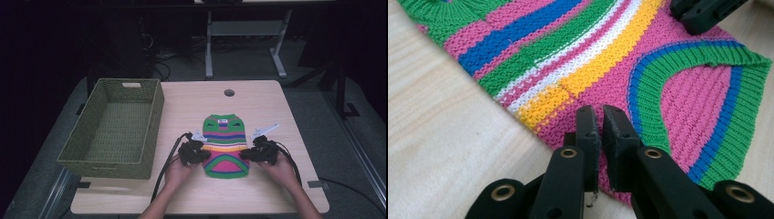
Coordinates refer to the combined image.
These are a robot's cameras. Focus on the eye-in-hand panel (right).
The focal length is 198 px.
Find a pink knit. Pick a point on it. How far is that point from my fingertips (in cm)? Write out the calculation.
Where the fingertips would meet: pixel (597, 122), depth ≈ 11.4 cm
Pink knit: pixel (606, 78), depth ≈ 11.5 cm
Ahead = object depth - fingertip depth = 11.5 - 11.4 = 0.1 cm
Right of the fingertips ≈ 0.5 cm
Down from the fingertips ≈ -2.6 cm
Straight-line distance = sqrt(ahead^2 + right^2 + down^2) = sqrt(0.1^2 + 0.5^2 + (-2.6)^2) = 2.6 cm
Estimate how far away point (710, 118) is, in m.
0.114
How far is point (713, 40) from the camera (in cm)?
15.6
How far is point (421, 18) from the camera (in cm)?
12.7
